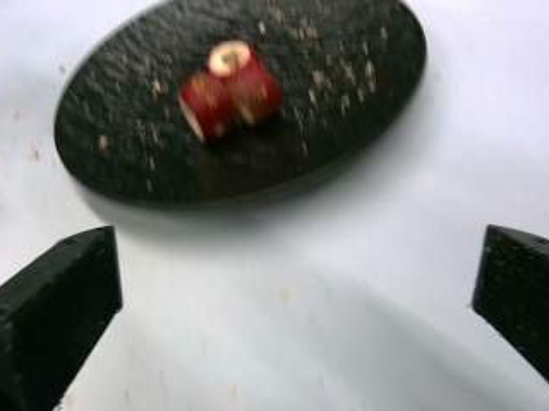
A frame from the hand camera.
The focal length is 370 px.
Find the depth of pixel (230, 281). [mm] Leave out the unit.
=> 156
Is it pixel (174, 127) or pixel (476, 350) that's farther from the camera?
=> pixel (174, 127)
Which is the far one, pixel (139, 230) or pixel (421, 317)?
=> pixel (139, 230)
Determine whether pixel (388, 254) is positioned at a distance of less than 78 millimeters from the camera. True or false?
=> false
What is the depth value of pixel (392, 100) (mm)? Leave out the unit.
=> 170
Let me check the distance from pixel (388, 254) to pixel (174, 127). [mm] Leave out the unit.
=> 131
